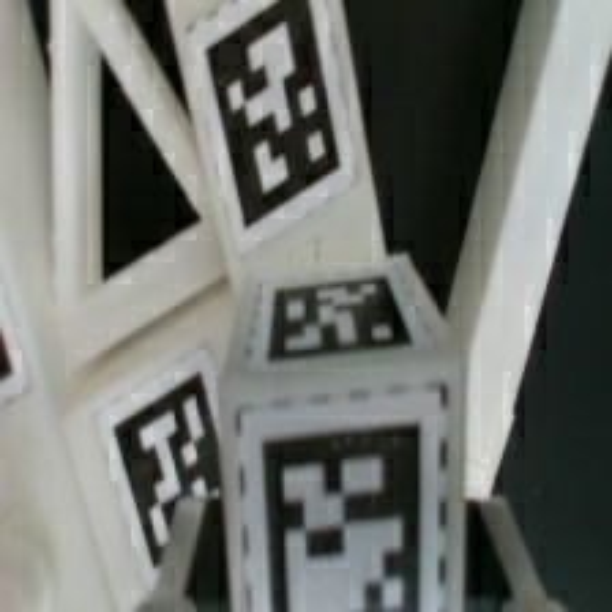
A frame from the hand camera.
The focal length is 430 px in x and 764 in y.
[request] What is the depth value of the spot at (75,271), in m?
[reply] 0.150 meters
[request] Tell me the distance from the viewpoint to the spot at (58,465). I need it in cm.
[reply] 14.7 centimeters
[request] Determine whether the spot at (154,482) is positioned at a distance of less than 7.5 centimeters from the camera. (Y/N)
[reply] N
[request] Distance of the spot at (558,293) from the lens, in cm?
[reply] 18.7 centimeters
